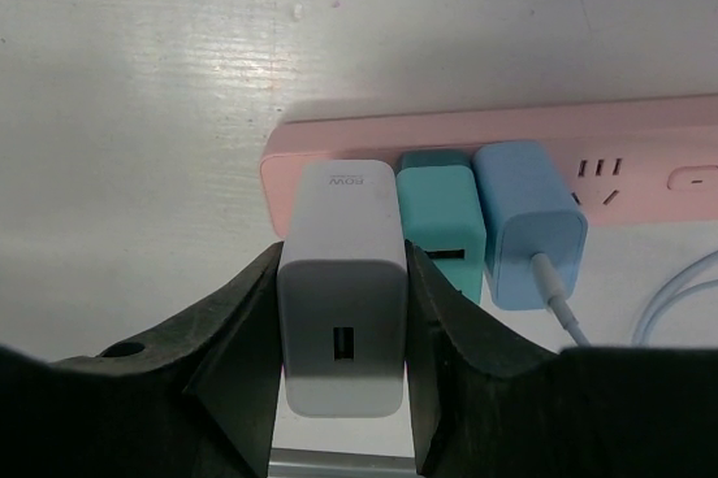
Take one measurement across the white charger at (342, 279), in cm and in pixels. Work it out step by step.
Real size ≈ 7.5 cm
Endpoints: (342, 161), (342, 416)
Size in the image = 416 − 161 = 255 px
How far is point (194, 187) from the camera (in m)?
0.233
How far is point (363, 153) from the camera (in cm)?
19.1
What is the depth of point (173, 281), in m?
0.262
